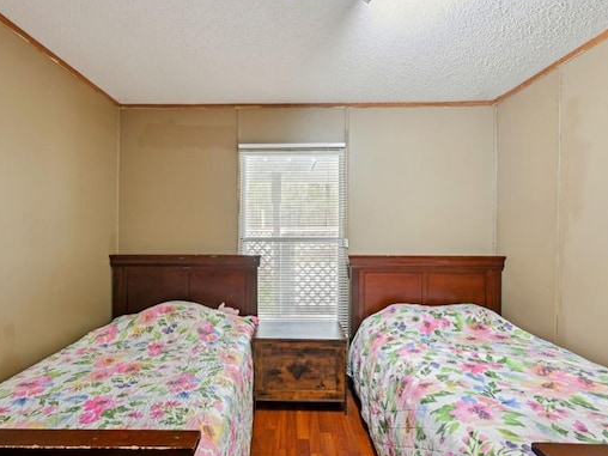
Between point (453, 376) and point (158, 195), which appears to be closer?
point (453, 376)

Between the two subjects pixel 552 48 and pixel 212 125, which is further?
pixel 212 125

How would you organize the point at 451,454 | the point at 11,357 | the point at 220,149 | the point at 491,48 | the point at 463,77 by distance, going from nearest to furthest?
1. the point at 451,454
2. the point at 11,357
3. the point at 491,48
4. the point at 463,77
5. the point at 220,149

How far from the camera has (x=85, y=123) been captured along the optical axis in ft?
7.73

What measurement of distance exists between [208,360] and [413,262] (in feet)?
5.70

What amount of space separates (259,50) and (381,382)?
1.99 metres

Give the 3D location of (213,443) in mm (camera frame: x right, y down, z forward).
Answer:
(-324, 768, 1260)

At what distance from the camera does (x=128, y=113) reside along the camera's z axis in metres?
2.85

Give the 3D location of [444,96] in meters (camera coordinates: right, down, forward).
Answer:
(1.06, -1.00, 2.78)

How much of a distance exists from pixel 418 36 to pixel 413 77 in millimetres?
531

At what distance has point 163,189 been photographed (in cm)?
287

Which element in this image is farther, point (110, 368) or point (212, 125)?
point (212, 125)

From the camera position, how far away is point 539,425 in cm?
133

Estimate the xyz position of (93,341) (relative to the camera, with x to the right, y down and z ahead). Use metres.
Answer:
(-1.32, 0.71, 2.16)

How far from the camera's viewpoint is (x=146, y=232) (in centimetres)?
285

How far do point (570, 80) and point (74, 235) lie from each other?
3179 mm

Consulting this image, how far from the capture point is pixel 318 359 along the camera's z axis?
8.02 feet

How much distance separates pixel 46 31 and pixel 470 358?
2.83 m

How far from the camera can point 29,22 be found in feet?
5.43

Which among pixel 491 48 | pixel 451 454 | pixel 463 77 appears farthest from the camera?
pixel 463 77

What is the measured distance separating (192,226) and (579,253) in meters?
2.59

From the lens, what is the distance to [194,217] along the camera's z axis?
2882 millimetres

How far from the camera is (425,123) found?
2.95 meters
